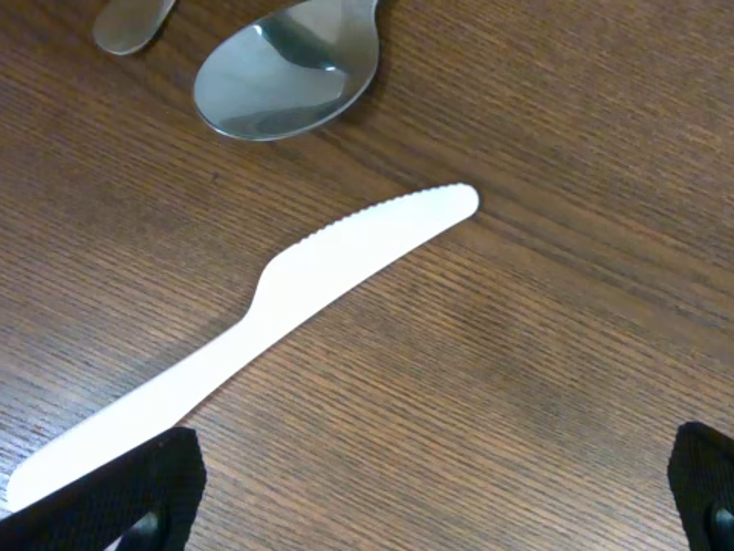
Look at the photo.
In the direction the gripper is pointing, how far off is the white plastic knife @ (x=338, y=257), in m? 0.076 m
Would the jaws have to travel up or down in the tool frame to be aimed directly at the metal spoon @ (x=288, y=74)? Up
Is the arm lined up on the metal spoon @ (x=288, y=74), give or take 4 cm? No
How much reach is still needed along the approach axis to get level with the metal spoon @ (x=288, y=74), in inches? 4.0 in
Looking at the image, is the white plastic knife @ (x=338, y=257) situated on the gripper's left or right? Left
